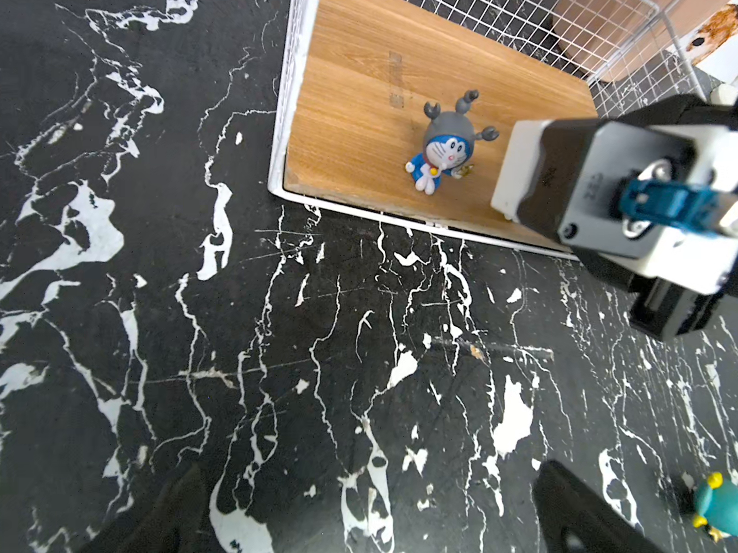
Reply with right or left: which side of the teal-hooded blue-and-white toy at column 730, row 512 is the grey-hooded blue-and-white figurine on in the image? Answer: Left.
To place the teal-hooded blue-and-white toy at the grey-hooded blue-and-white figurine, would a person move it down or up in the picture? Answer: Up.
